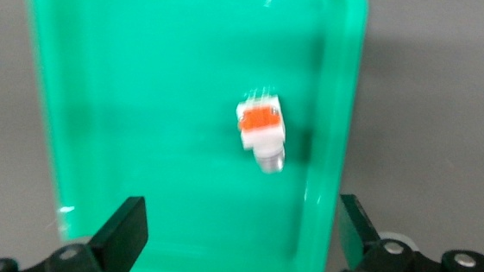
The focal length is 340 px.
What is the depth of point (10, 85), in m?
0.319
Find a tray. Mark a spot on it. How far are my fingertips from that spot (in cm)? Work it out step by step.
Where the fingertips would meet: at (243, 218), depth ~ 16.4 cm
Tray: at (116, 96), depth ~ 31.6 cm
Forward = object depth - fingertip depth = 31.6 - 16.4 = 15.2 cm
Right of the fingertips ~ -13.1 cm
Down from the fingertips ~ -5.8 cm
Total distance = sqrt(forward**2 + right**2 + down**2) = sqrt(15.2**2 + (-13.1)**2 + (-5.8)**2) = 20.9 cm
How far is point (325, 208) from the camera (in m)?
0.312
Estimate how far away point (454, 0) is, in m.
0.275
